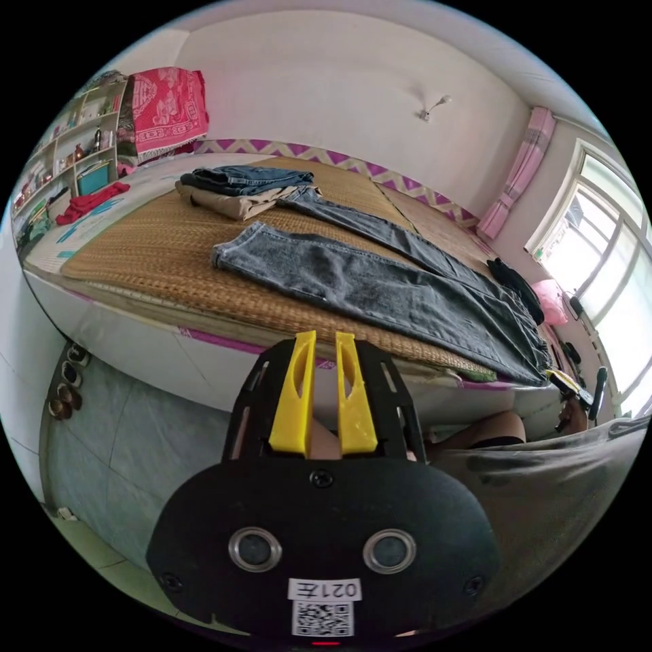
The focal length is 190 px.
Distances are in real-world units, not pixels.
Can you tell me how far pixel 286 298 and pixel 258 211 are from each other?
1.067ft

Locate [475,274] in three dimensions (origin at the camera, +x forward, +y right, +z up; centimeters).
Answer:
(66.4, 63.6, 24.6)

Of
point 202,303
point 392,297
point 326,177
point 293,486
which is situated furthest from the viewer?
point 326,177

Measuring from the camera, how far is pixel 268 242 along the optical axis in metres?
0.334

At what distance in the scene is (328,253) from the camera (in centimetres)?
35.2

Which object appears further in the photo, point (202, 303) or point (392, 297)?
point (392, 297)

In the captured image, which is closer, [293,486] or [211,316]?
[293,486]

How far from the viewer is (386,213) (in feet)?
2.429

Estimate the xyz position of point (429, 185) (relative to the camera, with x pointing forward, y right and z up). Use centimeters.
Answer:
(165.6, 118.0, 168.0)

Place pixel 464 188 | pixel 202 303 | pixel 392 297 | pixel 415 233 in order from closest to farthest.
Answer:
pixel 202 303
pixel 392 297
pixel 415 233
pixel 464 188

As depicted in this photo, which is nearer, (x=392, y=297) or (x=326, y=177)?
(x=392, y=297)

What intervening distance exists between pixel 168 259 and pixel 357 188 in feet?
3.883

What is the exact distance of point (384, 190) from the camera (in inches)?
54.07

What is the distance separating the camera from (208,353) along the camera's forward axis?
245 millimetres

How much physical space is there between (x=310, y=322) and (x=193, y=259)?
24.1 cm

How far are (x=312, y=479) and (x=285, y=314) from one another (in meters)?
0.215

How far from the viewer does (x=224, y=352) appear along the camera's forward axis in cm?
24.3

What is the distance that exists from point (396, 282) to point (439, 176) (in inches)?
92.19

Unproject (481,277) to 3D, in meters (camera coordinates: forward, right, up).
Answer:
(0.663, 0.672, 0.234)

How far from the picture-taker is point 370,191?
1.066 meters

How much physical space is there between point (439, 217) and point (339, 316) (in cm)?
185.5

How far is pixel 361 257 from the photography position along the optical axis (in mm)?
382

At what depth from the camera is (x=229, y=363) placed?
0.259 m
